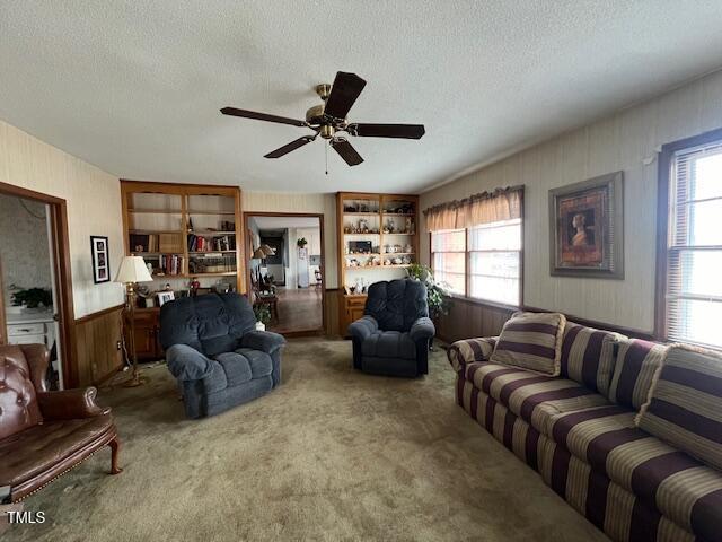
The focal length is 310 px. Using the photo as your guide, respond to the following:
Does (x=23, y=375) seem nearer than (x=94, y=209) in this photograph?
Yes

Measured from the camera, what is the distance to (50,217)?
312 cm

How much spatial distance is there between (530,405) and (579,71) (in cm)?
208

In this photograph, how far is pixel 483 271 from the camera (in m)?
4.19

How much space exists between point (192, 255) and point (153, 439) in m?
2.94

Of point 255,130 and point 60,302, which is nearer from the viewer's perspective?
point 255,130

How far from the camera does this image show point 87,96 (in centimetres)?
209

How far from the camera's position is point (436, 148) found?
10.6ft

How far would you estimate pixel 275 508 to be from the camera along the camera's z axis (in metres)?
1.76

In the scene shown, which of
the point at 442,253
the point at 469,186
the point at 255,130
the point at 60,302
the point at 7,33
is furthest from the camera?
the point at 442,253

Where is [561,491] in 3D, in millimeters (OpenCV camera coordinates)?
(1153, 1270, 1812)

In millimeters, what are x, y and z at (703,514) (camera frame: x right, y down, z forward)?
(1299, 922, 1193)

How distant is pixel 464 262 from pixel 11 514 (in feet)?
15.0

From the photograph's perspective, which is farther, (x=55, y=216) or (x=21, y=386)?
(x=55, y=216)

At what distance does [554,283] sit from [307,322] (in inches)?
180

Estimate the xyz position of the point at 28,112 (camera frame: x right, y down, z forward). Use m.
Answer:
(-2.43, -1.16, 2.30)

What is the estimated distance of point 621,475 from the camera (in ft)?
4.80

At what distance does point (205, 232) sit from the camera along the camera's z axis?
4816mm

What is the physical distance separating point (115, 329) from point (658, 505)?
5.12 m

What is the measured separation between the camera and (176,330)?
3.12 meters

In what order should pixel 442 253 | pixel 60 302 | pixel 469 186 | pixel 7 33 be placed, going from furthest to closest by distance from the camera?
pixel 442 253, pixel 469 186, pixel 60 302, pixel 7 33

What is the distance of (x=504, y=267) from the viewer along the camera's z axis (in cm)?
381

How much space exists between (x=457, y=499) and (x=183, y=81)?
2.97 m
